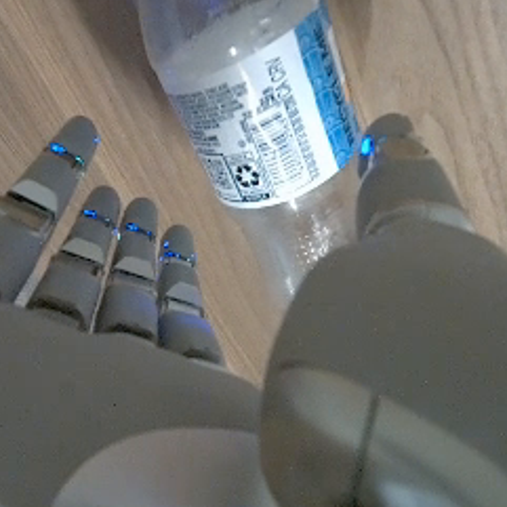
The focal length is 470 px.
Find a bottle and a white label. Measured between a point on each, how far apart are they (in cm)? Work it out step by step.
Bottle: pixel (234, 19), depth ≈ 14.4 cm
White label: pixel (266, 112), depth ≈ 15.4 cm
Difference in the image plane ≈ 2.6 cm
Depth difference = 15.4 - 14.4 = 1.0 cm
Total distance = √(difference in the image plane² + depth difference²) = √(2.6² + 1.0²) = 2.8 cm
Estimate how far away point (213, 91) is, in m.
0.153
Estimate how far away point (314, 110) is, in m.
0.159
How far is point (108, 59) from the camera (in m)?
0.248
